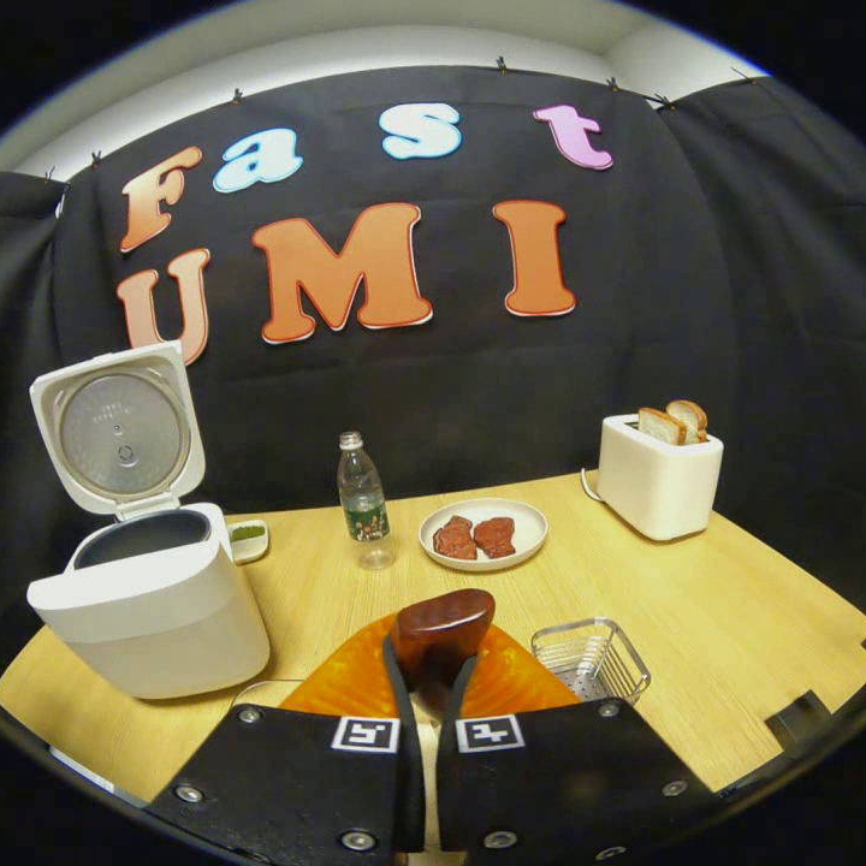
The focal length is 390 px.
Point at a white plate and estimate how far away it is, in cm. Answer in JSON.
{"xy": [475, 509], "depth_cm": 67.1}
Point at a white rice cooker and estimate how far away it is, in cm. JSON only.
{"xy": [149, 609], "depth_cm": 23.0}
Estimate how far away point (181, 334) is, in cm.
74.0
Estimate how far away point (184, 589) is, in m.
0.248
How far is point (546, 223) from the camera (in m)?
0.690
